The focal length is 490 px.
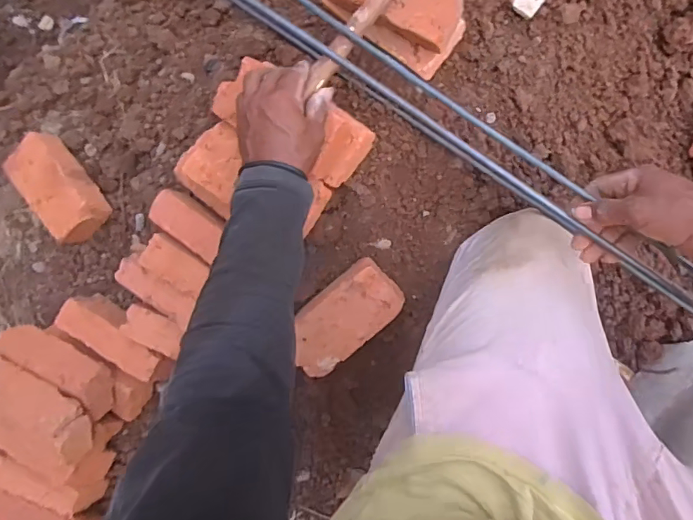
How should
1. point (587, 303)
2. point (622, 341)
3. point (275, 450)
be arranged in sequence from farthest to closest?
point (622, 341), point (587, 303), point (275, 450)

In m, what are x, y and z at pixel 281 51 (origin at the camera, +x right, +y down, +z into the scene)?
(-0.079, -0.260, 0.613)

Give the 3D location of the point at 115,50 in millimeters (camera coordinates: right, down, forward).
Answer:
(-342, -315, 768)

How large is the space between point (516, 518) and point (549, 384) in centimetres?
11.6

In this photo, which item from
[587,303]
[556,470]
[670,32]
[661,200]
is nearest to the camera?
[661,200]

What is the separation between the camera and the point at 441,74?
583 millimetres

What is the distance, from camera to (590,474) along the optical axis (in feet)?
1.376

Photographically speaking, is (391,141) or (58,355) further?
(58,355)

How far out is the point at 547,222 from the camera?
0.545 meters

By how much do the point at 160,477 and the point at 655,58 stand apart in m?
0.694

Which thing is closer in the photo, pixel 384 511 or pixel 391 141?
pixel 384 511

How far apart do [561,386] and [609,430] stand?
6.0 centimetres

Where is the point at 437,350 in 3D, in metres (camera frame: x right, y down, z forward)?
(0.096, 0.093, 0.510)

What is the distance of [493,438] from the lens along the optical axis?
44.0 centimetres

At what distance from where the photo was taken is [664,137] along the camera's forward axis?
60.8 centimetres

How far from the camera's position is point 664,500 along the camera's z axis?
40.6 centimetres

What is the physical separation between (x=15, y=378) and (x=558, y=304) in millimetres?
642

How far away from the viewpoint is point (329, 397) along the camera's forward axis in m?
0.729

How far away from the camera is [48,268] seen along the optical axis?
2.580 ft

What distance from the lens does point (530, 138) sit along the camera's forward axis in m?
0.592

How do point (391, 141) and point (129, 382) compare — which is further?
point (129, 382)

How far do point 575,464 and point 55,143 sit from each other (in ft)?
2.584

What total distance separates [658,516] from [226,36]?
72.0 centimetres
